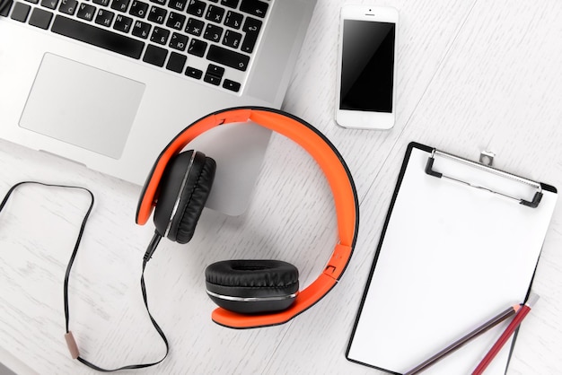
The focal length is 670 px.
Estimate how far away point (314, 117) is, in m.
0.68
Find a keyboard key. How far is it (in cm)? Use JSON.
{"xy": [98, 37], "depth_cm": 66.4}
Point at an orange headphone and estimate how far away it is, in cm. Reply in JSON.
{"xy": [247, 277], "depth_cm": 58.6}
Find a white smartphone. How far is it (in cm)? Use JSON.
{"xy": [366, 67], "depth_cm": 68.5}
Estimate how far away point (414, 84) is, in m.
0.69
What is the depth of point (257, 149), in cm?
66.4
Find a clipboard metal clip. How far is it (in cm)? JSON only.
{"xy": [488, 170], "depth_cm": 67.1}
